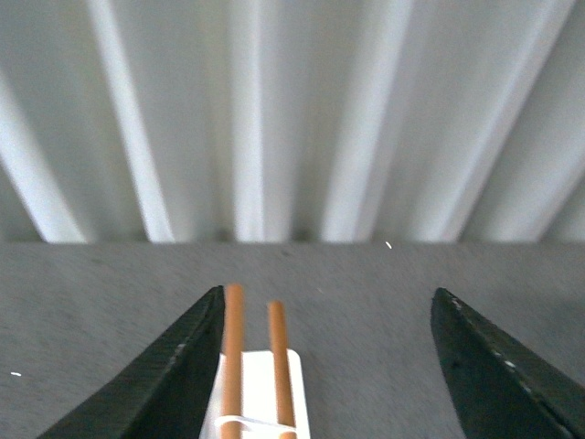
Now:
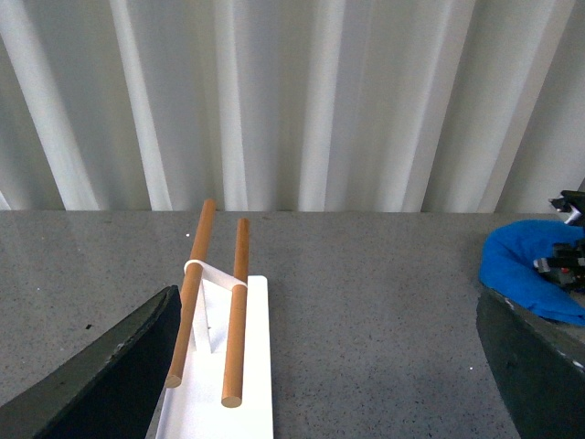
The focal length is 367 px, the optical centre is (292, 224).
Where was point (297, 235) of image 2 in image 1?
[324, 279]
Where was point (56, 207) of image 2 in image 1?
[32, 234]
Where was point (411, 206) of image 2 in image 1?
[450, 232]
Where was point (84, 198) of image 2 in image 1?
[66, 230]
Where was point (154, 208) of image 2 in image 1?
[151, 240]
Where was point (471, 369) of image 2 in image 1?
out of view
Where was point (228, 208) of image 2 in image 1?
[240, 241]
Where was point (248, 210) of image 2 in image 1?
[264, 242]
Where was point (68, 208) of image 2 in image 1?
[46, 240]
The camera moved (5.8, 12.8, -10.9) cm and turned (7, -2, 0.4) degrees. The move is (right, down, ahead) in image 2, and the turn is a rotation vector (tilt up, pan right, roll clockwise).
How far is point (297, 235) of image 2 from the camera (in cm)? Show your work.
Match in image 1: (324, 279)
Lens distortion: small
Corrected for the turn = (324, 279) rotated by (-7, 2, -0.4) degrees = (339, 326)
Disparity in y = 326 - 235 = 91 px
Pixels from centre = 326 - 224 = 102 px
Depth = (focal length × move down - pixels from centre × move ahead) / disparity = (367 × 12.8 - 102 × (-10.9)) / 91 = (4697.6 - (-1111.8)) / 91 = 5809.4 / 91 = 63.8 cm
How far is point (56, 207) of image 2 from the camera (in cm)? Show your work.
Match in image 1: (32, 234)
Lens distortion: small
Corrected for the turn = (32, 234) rotated by (-7, 2, -0.4) degrees = (48, 280)
Disparity in y = 280 - 207 = 73 px
Pixels from centre = 280 - 224 = 56 px
Depth = (focal length × move down - pixels from centre × move ahead) / disparity = (367 × 12.8 - 56 × (-10.9)) / 73 = (4697.6 - (-610.4)) / 73 = 5308 / 73 = 72.7 cm
